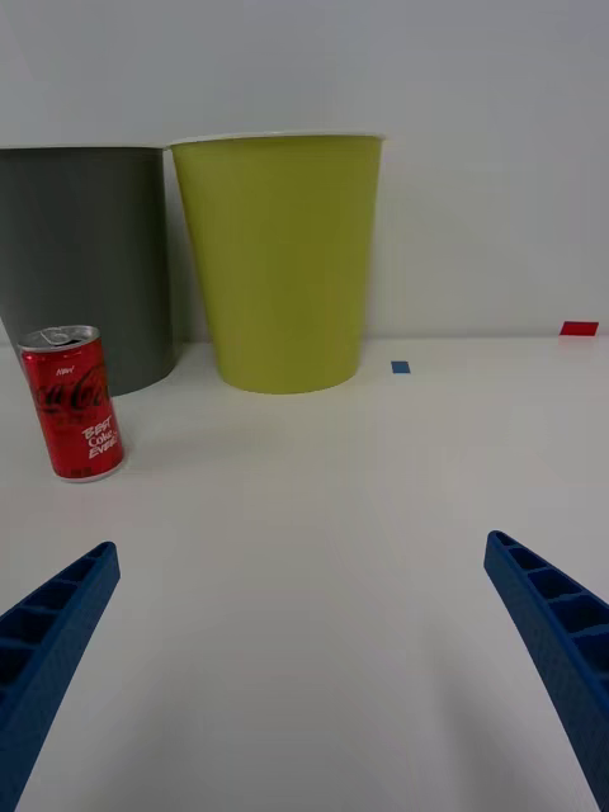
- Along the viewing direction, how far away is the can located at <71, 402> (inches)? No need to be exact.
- ~13 inches.
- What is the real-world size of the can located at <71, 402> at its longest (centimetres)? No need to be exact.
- ~11 centimetres.
